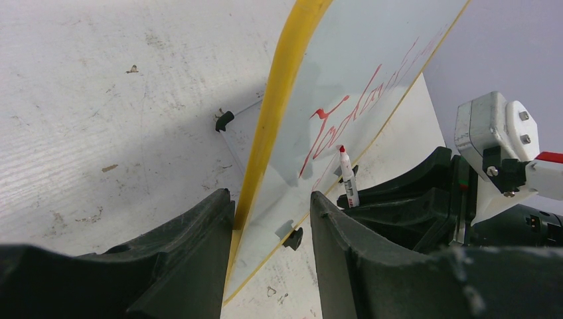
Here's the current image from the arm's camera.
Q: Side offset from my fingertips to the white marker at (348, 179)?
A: right: 6.6 cm
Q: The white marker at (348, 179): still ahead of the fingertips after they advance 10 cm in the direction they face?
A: nope
